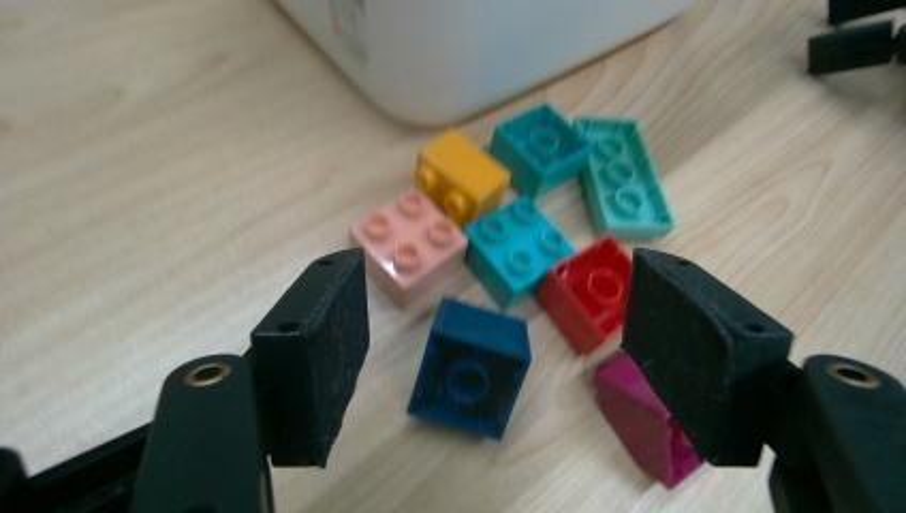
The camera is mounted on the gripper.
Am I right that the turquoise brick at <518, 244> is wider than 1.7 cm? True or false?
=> true
